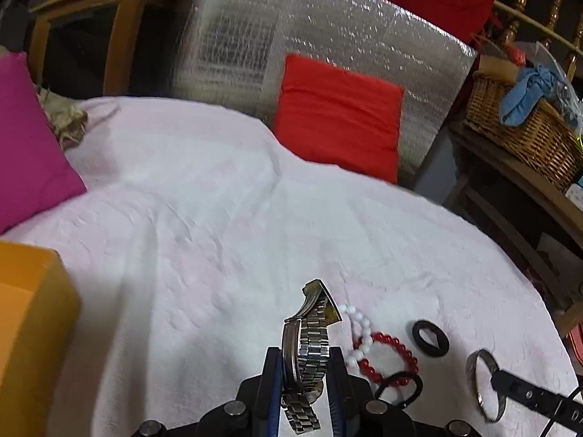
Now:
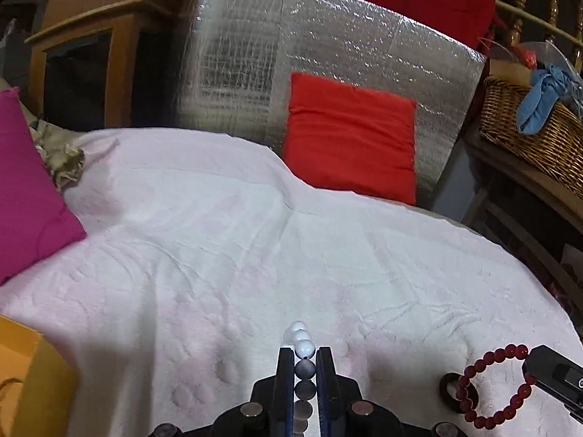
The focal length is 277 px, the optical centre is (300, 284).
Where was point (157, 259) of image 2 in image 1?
[157, 208]
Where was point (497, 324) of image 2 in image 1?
[468, 288]
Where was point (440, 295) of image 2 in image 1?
[414, 257]
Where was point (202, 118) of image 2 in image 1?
[196, 92]
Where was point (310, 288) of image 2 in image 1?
[295, 239]
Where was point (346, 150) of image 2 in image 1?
[333, 129]
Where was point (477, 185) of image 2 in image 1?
[459, 171]
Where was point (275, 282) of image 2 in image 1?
[264, 231]
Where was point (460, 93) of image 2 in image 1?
[448, 84]
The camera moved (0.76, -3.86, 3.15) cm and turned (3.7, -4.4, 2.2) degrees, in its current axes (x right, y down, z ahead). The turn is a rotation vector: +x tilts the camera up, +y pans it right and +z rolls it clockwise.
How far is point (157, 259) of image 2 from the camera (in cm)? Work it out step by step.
Match in image 1: (157, 208)
Lens distortion: too large to triangulate
Depth by eye ≈ 28.0 cm
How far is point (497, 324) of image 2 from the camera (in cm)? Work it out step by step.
Match in image 1: (468, 288)
Lens distortion: too large to triangulate
Depth by eye ≈ 32.3 cm
